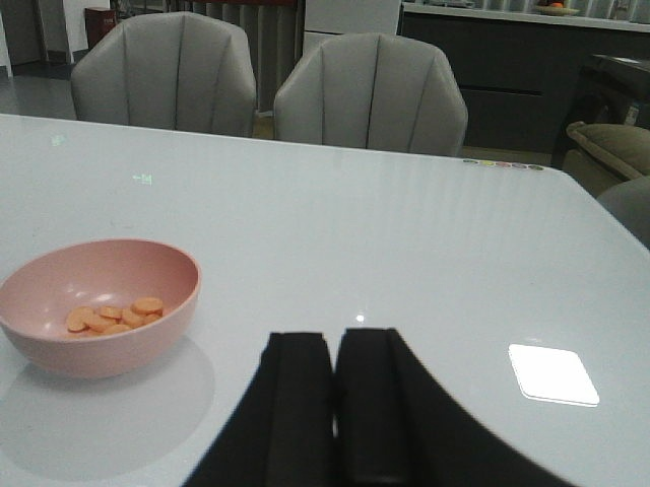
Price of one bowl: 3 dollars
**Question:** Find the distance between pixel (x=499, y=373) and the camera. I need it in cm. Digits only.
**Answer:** 39.1

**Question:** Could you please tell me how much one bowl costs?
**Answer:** One bowl costs 3 dollars.

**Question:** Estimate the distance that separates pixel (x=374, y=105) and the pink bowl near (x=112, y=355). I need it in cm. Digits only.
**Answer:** 111.0

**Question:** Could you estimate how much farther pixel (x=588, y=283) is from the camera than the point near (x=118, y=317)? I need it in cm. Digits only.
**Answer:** 13.8

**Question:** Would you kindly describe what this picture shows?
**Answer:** The picture shows a glossy white table with a pink bowl of orange slices on it, a dark gripper in the foreground, and grey chairs and a kitchen area behind.

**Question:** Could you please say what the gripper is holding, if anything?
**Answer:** The gripper does not appear to be holding anything.

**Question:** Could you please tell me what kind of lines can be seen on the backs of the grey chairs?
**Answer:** The backs of the grey chairs have vertical seam lines running down them.

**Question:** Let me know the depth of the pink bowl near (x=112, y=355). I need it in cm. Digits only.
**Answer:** 31.1

